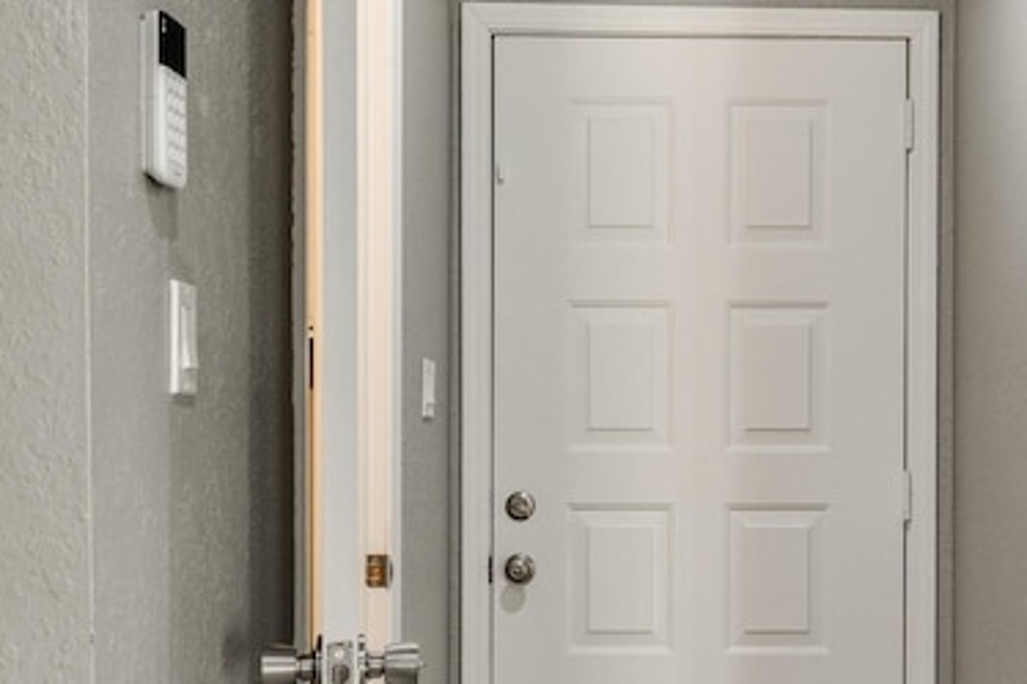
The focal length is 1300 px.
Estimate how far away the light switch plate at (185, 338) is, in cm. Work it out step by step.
Edges: (183, 281), (183, 398)
Actual size: about 11.2 cm
Apparent size = 398 - 281 = 117 px
Depth = focal length * actual size / apparent size = 1300 * 11.2 / 117 = 124.4 cm
